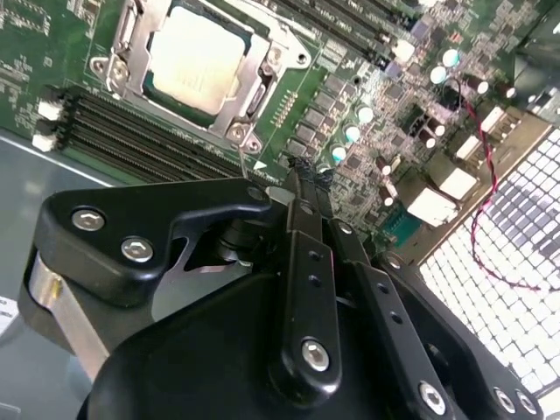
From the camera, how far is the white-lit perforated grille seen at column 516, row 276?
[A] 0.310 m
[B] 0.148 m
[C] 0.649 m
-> [B]
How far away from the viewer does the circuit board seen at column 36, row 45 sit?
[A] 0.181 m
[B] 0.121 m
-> [A]
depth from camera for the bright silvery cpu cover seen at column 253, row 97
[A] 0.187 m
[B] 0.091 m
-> [A]
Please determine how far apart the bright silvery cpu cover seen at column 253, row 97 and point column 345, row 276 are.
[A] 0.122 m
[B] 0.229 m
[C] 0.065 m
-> [A]
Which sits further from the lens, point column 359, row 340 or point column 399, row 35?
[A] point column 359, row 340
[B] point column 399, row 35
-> [B]
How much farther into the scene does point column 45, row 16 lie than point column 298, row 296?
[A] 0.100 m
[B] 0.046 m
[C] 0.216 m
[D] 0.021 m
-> [A]
